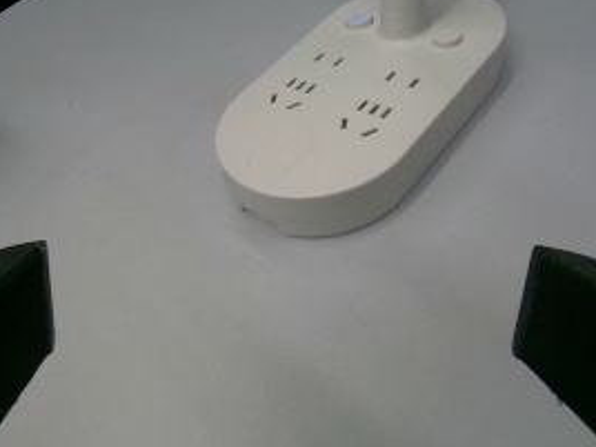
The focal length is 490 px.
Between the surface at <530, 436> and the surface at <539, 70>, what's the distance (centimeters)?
19.1 cm
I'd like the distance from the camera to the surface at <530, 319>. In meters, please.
0.094 m
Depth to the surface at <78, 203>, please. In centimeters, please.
27.4 cm
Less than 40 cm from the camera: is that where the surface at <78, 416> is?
yes
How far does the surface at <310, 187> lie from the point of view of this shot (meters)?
0.209 m
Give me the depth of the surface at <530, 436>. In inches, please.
6.6 in
